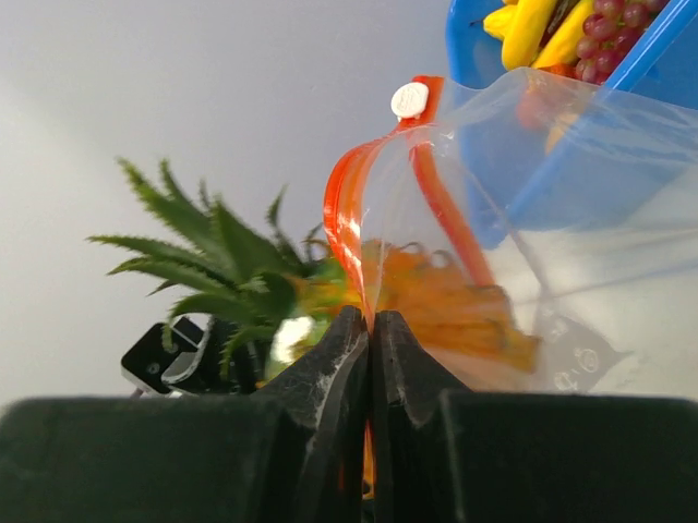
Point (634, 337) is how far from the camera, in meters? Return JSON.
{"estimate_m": 0.258}
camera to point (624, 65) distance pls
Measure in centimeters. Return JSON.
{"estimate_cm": 25.6}
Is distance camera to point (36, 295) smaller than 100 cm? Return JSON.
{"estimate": true}
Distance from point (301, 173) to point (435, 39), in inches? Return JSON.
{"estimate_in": 11.0}
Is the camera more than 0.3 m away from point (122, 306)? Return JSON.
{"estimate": true}
